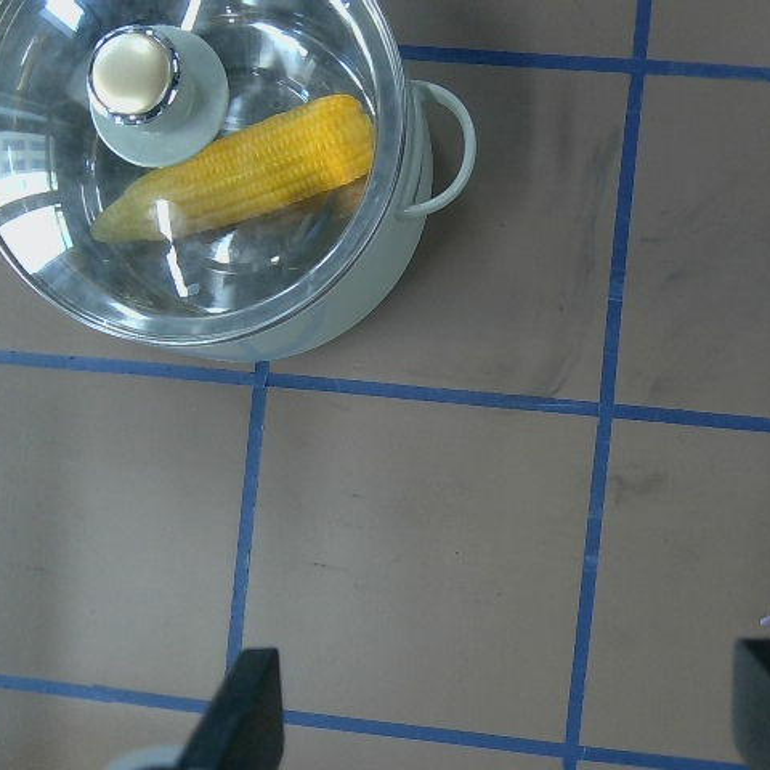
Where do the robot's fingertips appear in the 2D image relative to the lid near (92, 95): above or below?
Below.
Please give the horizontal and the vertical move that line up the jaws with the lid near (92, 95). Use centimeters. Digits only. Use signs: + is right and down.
[-17.2, -17.3]
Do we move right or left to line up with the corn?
left
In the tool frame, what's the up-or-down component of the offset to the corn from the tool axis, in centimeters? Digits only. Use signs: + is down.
-16.8
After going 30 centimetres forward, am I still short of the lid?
No.
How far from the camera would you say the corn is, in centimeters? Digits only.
43.1
